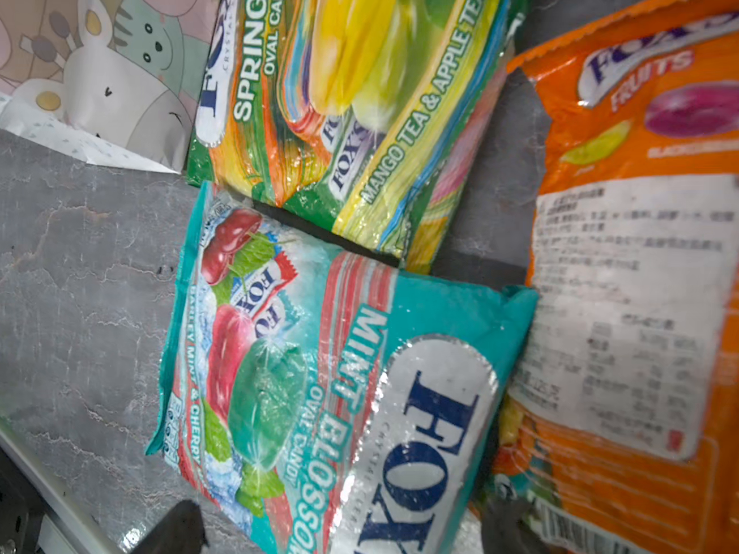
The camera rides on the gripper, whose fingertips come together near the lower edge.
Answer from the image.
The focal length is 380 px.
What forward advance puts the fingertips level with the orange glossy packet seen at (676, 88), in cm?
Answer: 4 centimeters
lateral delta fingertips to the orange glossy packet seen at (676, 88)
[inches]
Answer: right by 3 inches
